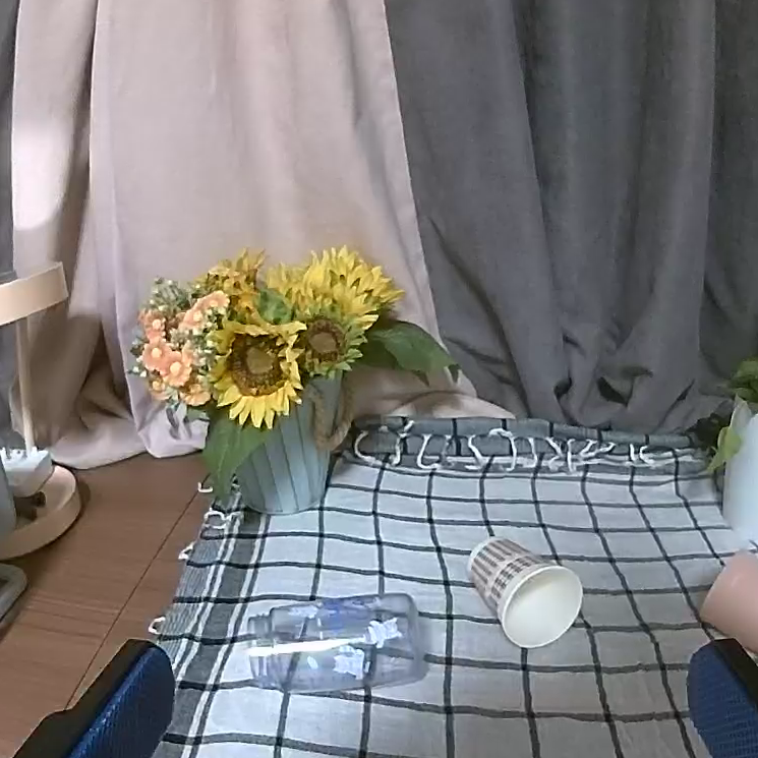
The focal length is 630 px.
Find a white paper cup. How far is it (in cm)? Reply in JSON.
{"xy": [536, 595], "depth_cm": 48.7}
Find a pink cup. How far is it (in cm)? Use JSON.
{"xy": [751, 604], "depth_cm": 46.3}
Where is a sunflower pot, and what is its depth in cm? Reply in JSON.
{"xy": [282, 476], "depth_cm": 64.0}
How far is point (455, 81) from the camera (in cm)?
57.8
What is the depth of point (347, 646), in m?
0.414
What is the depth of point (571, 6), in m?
0.505
